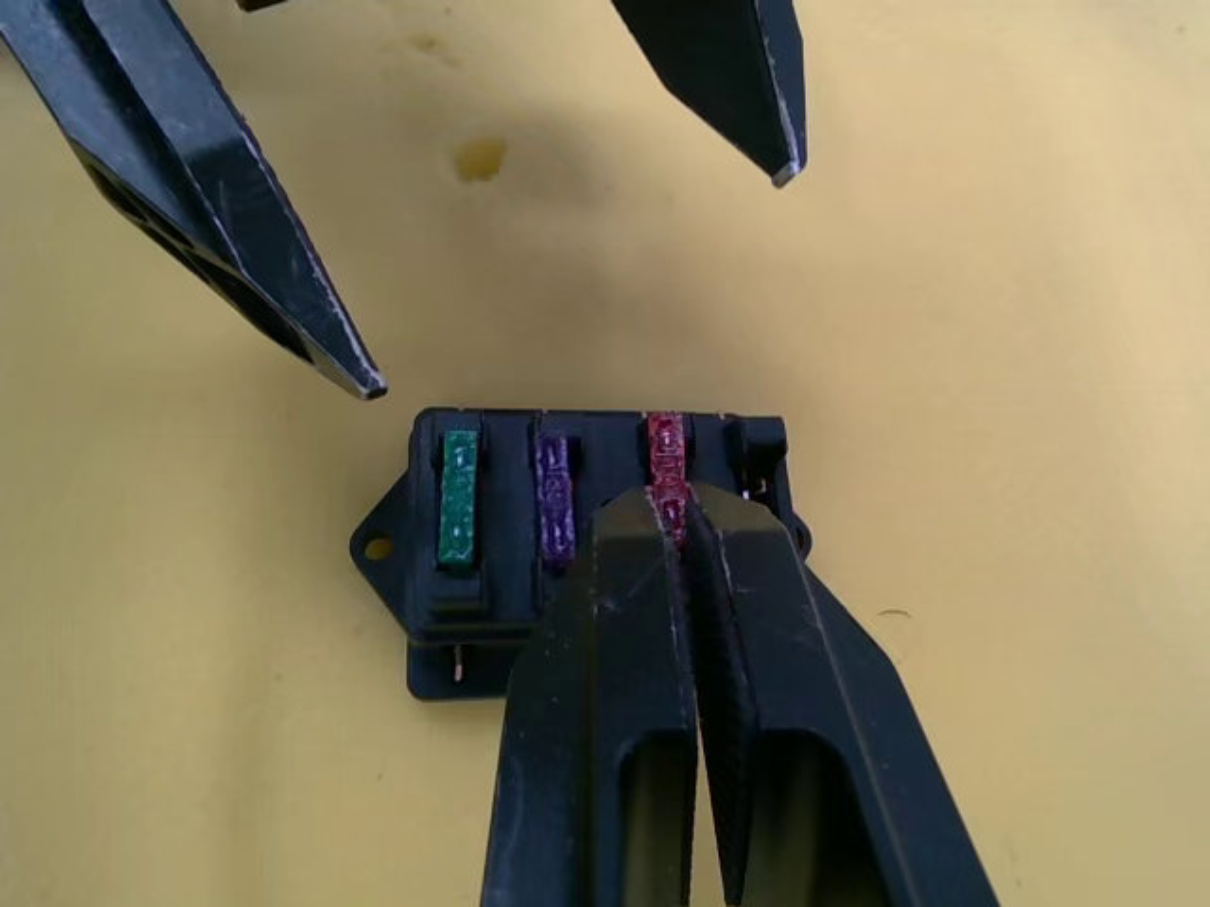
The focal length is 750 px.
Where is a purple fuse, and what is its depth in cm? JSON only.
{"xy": [556, 520], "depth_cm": 11.3}
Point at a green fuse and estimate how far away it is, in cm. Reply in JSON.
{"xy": [456, 533], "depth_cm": 10.9}
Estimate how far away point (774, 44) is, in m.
0.11
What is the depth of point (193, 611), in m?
0.12
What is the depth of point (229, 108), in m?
0.08
